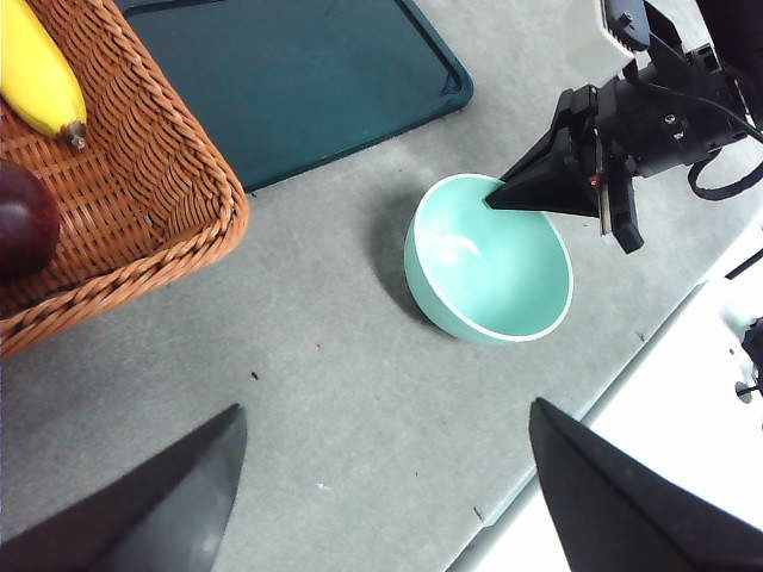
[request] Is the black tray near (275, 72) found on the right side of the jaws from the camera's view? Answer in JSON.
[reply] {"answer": false}
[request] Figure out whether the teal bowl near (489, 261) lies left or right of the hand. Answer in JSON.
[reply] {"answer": "right"}
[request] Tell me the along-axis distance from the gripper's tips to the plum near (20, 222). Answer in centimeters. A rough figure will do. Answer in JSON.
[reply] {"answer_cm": 13}
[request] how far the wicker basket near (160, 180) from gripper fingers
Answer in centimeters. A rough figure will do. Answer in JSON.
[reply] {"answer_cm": 24}
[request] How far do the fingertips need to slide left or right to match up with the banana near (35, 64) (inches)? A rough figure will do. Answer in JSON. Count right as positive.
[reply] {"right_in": -7}
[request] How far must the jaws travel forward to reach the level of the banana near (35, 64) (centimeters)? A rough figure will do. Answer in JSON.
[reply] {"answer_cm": 20}
